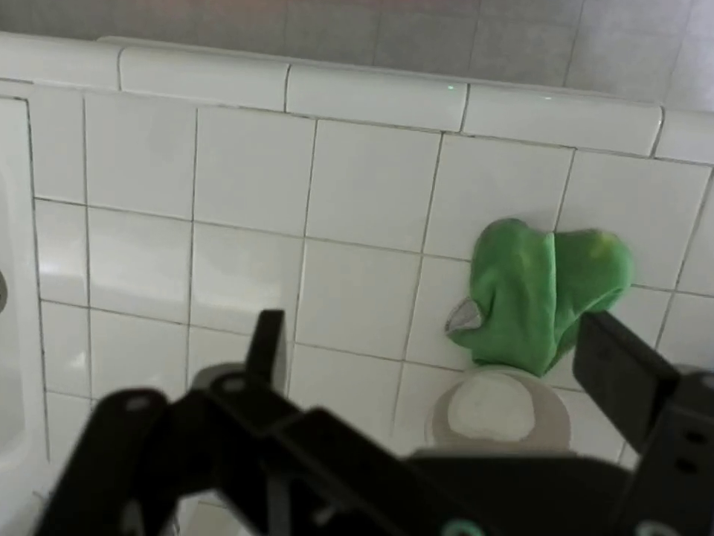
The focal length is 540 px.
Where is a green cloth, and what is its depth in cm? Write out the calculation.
Location: (548, 276)
Endpoints: (515, 366), (565, 232)
Apparent span = sqrt((565 - 515)^2 + (366 - 232)^2) = 143 px
Physical span: about 12.7 cm
Distance = focal length * physical span / apparent span = 540 * 12.7 / 143 = 48.0 cm
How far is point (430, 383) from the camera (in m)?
0.546
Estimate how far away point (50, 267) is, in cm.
57.1
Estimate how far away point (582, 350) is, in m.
0.158
